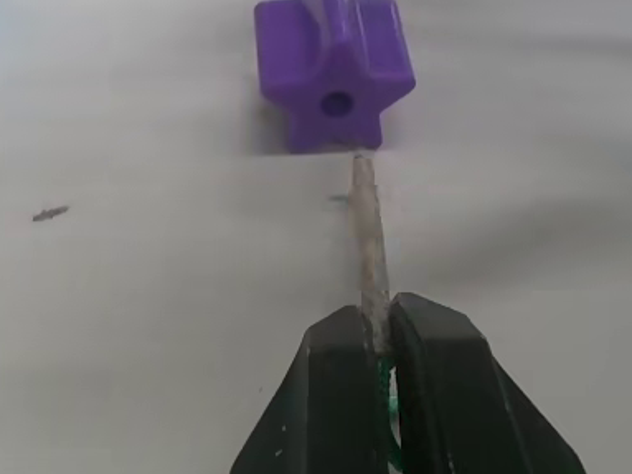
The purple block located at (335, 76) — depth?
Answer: It's roughly 5.3 in from the lens.
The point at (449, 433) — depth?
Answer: It's roughly 2.6 in from the lens.
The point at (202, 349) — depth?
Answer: It's roughly 4.7 in from the lens.
